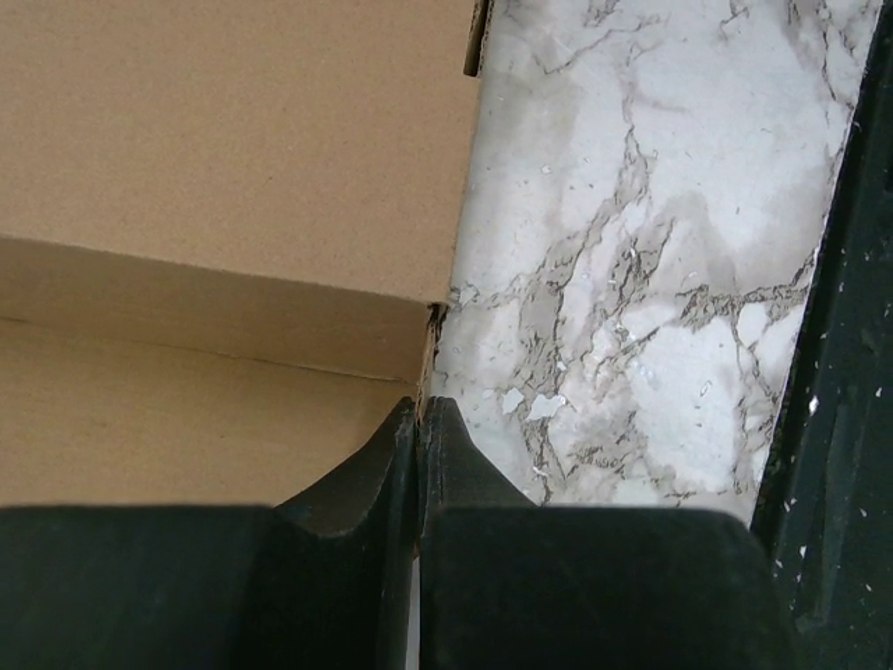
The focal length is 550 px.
So how far away from us is the box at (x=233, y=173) in this picture?
Options: 2.3 inches | 4.7 inches | 1.1 inches | 9.7 inches
Answer: 4.7 inches
left or right of the jaws: the box
Options: right | left
Answer: left
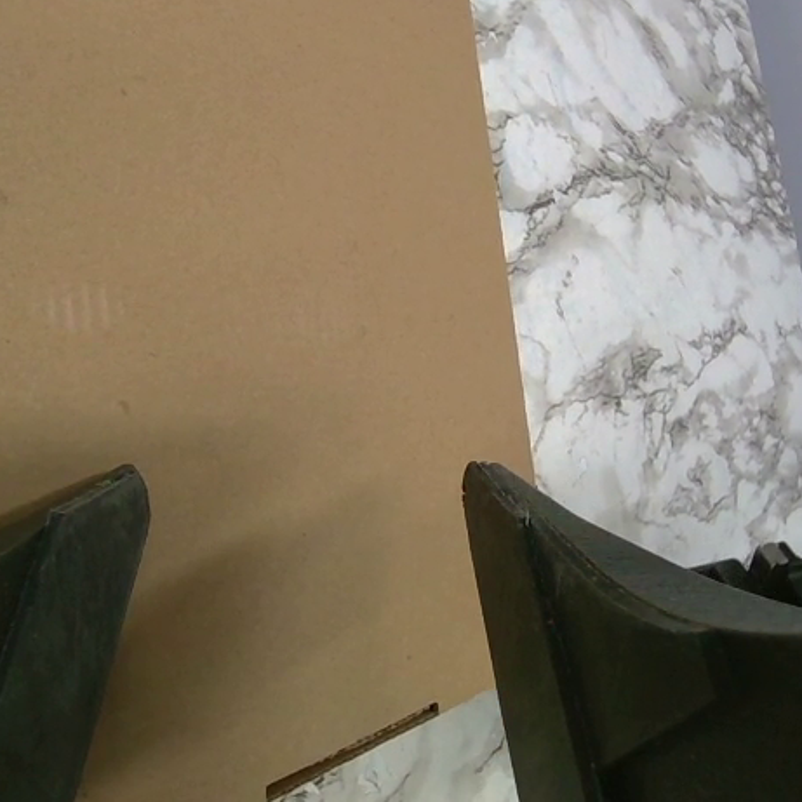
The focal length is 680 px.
So how far away from us is the cardboard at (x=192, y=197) in this picture?
Options: 6.6 inches | 3.3 inches | 4.6 inches
Answer: 6.6 inches
left or right of the jaws: the cardboard
Options: left | right
Answer: left
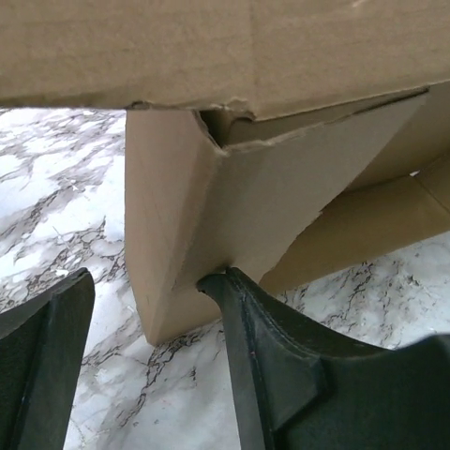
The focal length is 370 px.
So how far away from us is the cardboard at (x=211, y=206) in this picture?
Options: 7.6 inches | 3.8 inches
Answer: 3.8 inches
left or right of the jaws: the cardboard at (x=211, y=206)
Options: right | left
Answer: right
